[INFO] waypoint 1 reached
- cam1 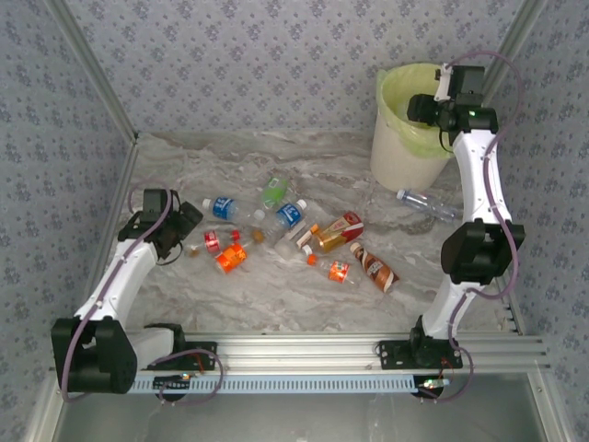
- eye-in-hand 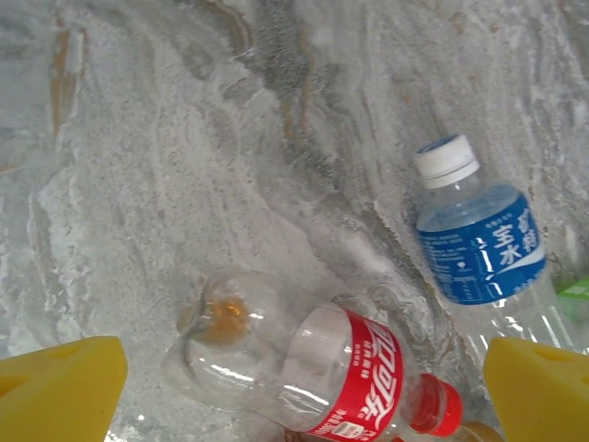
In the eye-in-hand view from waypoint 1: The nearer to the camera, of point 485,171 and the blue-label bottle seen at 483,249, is the blue-label bottle seen at 483,249.
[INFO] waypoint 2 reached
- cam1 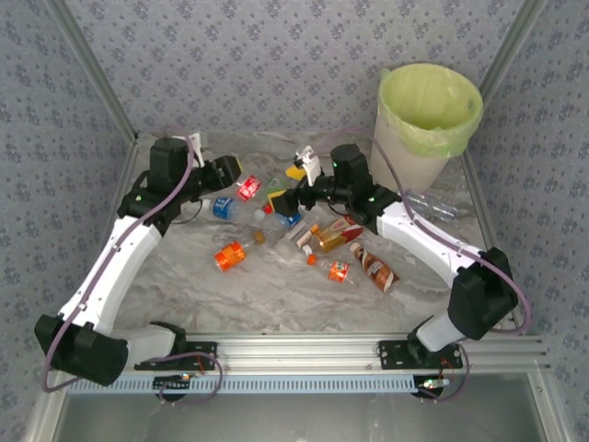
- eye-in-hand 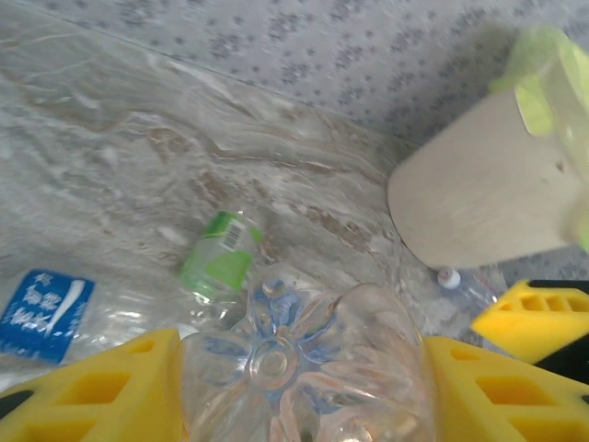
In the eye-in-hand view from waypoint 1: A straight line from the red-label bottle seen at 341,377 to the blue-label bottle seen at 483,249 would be ten centimetres long.
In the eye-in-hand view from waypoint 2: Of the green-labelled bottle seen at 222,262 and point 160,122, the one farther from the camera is point 160,122.
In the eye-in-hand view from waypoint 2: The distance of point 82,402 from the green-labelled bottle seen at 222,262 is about twenty-nine centimetres.
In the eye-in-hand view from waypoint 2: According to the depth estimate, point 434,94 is sixty-five centimetres from the camera.
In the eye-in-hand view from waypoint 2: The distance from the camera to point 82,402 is six centimetres.
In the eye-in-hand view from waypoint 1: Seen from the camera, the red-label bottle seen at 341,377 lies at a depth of fifteen centimetres.
